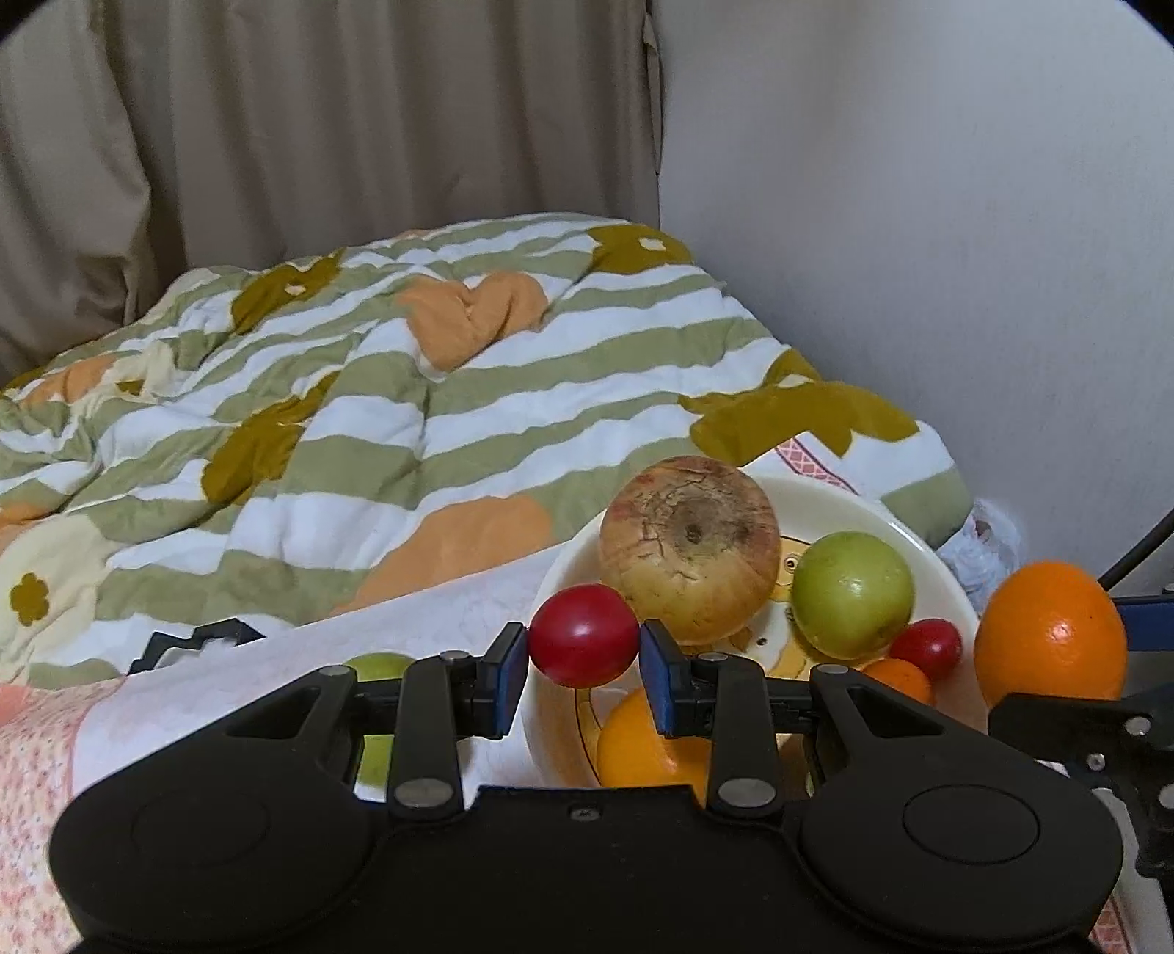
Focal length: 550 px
**Could you say which is larger in real life, the small red tomato near (585, 634) or the green apple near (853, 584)?**
the green apple

**Answer farther or closer: relative to the camera, which way must the green apple move to reach the large orange near (1049, 630)?**
closer

**When the green apple is moved to the small red tomato near (585, 634), does it go right or left in the photo?**
left

**which direction does the large orange near (1049, 630) have to move sideways to be centered in the pic?**
left

